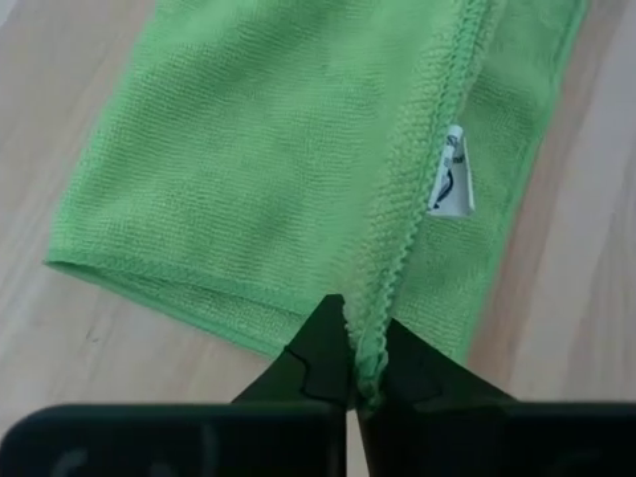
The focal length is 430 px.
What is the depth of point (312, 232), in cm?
16.2
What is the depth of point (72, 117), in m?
0.176
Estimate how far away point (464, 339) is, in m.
0.163
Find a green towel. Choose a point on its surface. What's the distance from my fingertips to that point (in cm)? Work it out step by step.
Where the fingertips would meet: at (346, 318), depth ≈ 11.0 cm
Green towel: at (243, 210), depth ≈ 16.4 cm
Ahead = object depth − fingertip depth = 16.4 − 11.0 = 5.4 cm
Right of the fingertips ≈ -3.4 cm
Down from the fingertips ≈ -3.2 cm
Total distance = √(ahead² + right² + down²) = √(5.4² + (-3.4)² + (-3.2)²) = 7.1 cm
